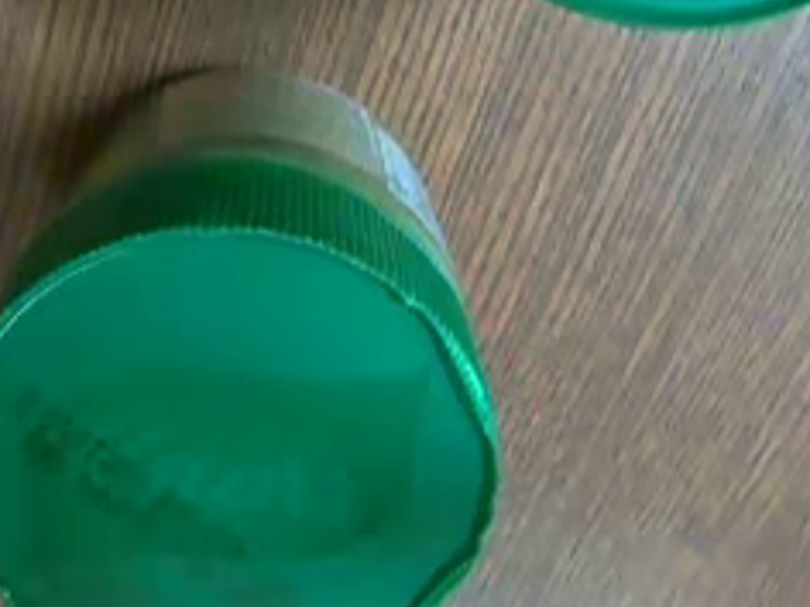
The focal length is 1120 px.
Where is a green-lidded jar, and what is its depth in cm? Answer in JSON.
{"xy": [221, 450], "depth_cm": 13.1}
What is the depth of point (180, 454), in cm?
13.1
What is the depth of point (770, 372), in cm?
22.3
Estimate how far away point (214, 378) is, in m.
0.13
